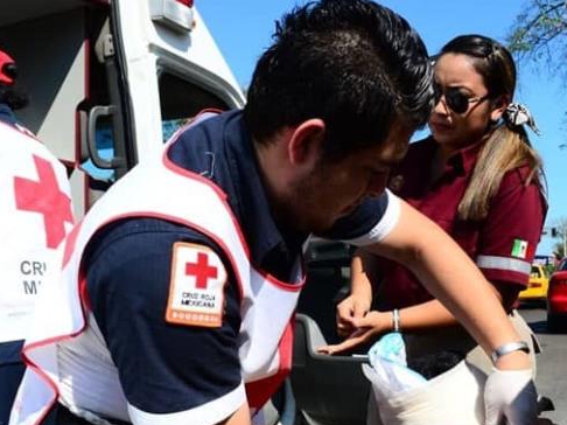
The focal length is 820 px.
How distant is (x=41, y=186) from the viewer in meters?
2.40

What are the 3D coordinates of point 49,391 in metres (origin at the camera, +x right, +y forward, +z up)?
(-0.43, 1.50, -0.33)

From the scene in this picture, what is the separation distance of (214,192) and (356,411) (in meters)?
2.07

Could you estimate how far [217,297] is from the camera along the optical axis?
4.06 ft

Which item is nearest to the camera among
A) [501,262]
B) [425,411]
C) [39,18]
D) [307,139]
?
[307,139]

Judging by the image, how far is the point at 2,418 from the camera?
2.18m

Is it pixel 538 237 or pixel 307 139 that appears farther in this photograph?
pixel 538 237

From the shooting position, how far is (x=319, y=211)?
4.67 feet

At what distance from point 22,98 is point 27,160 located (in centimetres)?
50

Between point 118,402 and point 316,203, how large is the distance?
487 mm

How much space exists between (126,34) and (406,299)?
4.77 ft

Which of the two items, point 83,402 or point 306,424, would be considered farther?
point 306,424

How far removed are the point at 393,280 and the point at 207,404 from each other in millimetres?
1275

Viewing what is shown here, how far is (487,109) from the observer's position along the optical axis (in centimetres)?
237

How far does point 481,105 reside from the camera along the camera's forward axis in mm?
2358

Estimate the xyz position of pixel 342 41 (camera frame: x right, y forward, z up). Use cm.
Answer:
(9, 131, 27)

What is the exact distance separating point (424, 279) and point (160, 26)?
1.70 meters

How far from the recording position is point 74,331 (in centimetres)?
136

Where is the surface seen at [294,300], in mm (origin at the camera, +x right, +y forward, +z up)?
(20, 1459, -157)

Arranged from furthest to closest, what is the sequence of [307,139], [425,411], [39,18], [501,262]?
[39,18], [501,262], [425,411], [307,139]

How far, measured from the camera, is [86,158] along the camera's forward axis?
325 cm

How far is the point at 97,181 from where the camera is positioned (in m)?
3.20

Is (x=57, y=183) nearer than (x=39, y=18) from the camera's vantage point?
Yes
